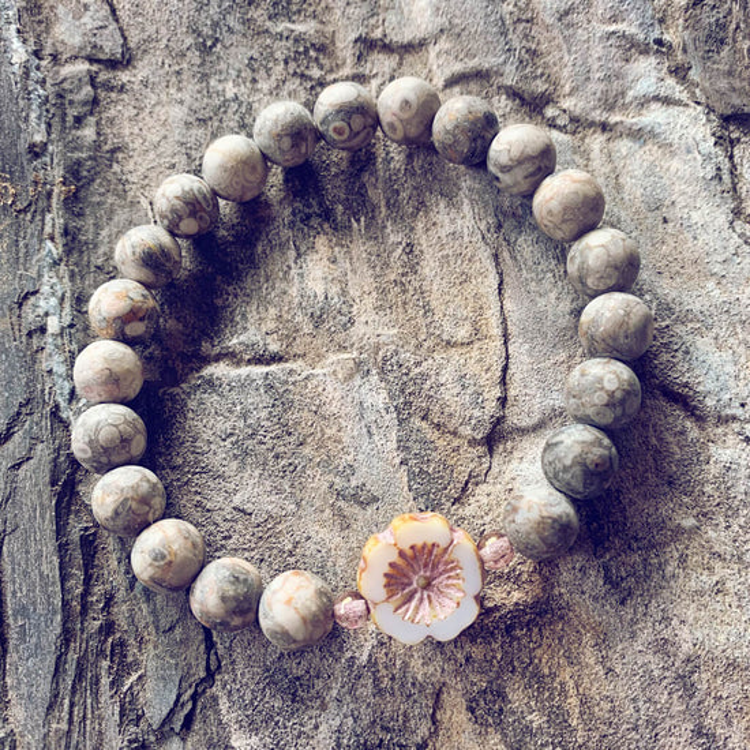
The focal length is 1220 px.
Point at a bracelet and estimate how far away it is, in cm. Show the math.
Location: (415, 543)
Edges: (145, 584), (578, 171)
Size in pixels = √((578 - 145)² + (584 - 171)²) = 598 px
Physical size ≈ 6.4 cm
Depth = focal length × physical size / size in pixels = 1220 × 6.4 / 598 = 13.1 cm
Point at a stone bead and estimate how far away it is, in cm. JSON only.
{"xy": [296, 610], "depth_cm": 12.6}
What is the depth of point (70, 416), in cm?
13.5
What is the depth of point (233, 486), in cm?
13.5
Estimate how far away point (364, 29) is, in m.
0.146
